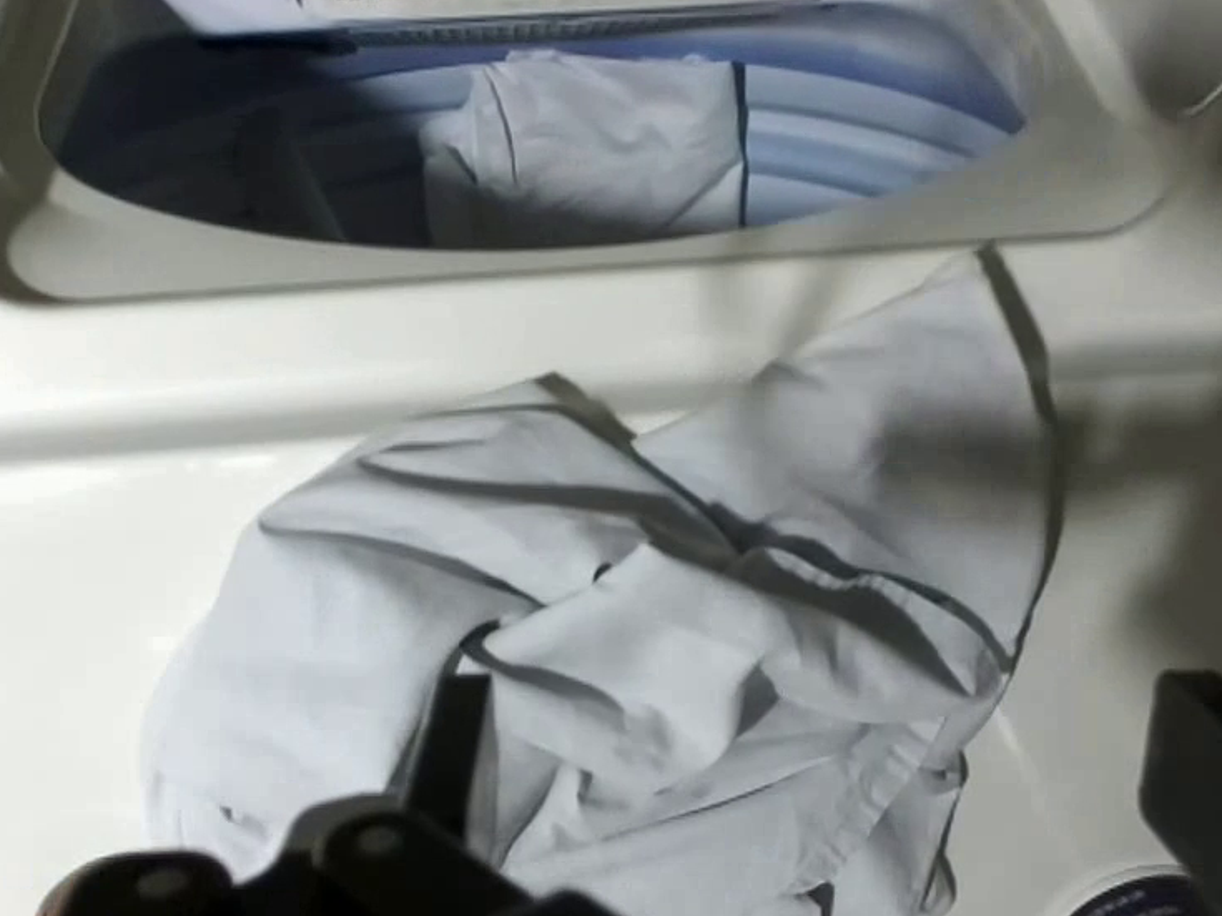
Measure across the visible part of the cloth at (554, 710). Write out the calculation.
True size ~ 33.4 cm
Edge pixels: (150, 818), (1037, 583)
Apparent size = sqrt((1037 - 150)**2 + (818 - 583)**2) = 918 px
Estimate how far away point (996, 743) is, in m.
0.52
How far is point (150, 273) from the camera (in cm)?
42.8
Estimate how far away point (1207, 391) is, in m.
0.43
